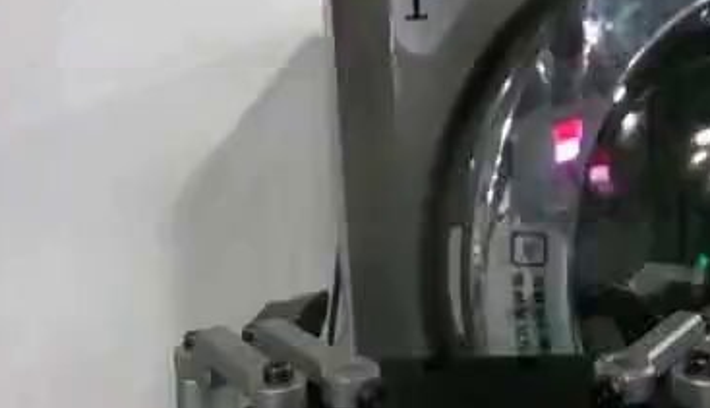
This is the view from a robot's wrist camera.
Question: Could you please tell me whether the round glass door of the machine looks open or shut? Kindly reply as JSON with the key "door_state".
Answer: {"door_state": "shut"}

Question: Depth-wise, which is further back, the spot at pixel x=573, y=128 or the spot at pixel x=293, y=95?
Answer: The spot at pixel x=293, y=95

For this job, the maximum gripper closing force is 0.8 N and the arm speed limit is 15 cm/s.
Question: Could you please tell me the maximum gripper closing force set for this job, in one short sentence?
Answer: The maximum gripper closing force is 0.8 N.

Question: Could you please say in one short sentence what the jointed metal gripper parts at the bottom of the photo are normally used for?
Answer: They are normally used for grasping and holding objects.

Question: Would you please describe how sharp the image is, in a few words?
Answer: Somewhat blurry and low in detail.

